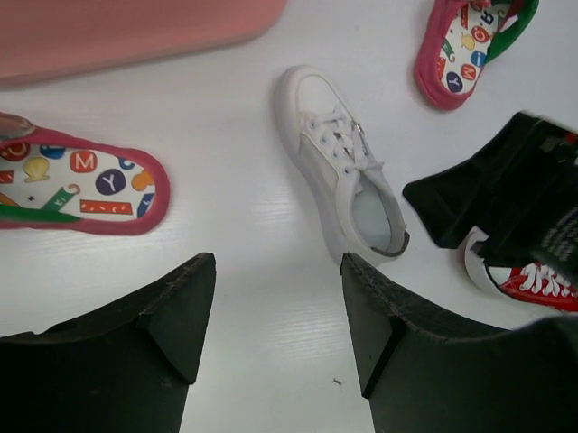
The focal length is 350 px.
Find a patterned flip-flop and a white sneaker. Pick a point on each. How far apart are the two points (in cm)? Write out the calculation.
Patterned flip-flop: at (63, 180), depth ~ 31.4 cm
White sneaker: at (320, 130), depth ~ 36.1 cm
Gap across the image ~ 24.1 cm
Depth gap = 36.1 - 31.4 = 4.7 cm
Total distance = sqrt(gap across the image**2 + depth gap**2) = sqrt(24.1**2 + 4.7**2) = 24.6 cm
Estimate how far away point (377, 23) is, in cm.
45.6
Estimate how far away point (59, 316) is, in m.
0.34
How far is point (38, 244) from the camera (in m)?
0.34
